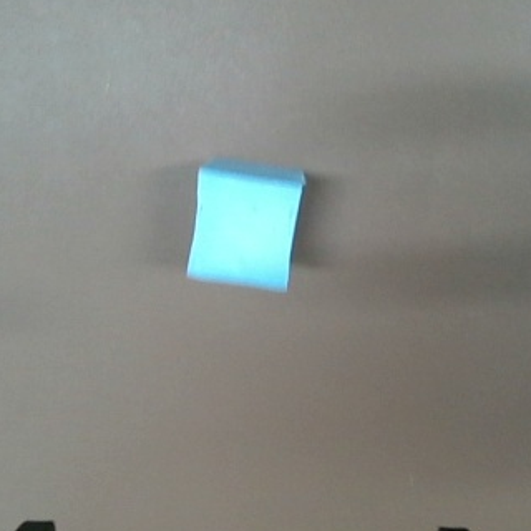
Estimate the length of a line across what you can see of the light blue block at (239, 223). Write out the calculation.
Actual size ≈ 5.5 cm
Edges: (196, 217), (295, 231)
Apparent size = sqrt((295 - 196)^2 + (231 - 217)^2) = 100 px
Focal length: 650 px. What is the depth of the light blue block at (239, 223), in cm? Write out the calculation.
Distance = focal length * actual size / apparent size = 650 * 5.5 / 100 = 35.8 cm
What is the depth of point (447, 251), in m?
0.42
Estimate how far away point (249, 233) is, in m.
0.36
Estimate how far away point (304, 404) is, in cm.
45.8
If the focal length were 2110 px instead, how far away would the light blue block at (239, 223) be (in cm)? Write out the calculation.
Distance = focal length * actual size / apparent size = 2110 * 5.5 / 100 = 116.0 cm
